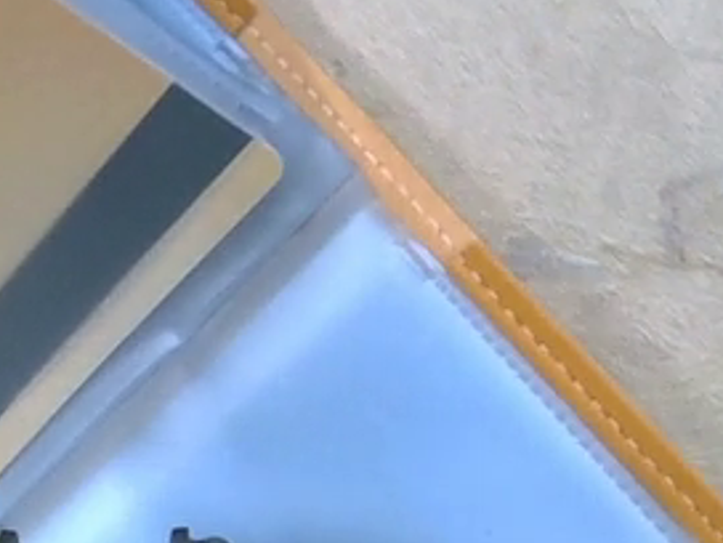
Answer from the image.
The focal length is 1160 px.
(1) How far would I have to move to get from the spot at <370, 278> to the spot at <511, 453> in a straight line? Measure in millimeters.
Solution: Around 30 millimeters.
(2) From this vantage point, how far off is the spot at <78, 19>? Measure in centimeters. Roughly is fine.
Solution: Around 14 centimeters.
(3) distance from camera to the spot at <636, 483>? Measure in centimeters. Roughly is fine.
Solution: Around 16 centimeters.
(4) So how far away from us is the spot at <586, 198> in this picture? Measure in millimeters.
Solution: Around 164 millimeters.
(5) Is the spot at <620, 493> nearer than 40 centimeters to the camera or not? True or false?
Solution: True.
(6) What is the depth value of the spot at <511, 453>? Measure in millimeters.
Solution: Around 162 millimeters.
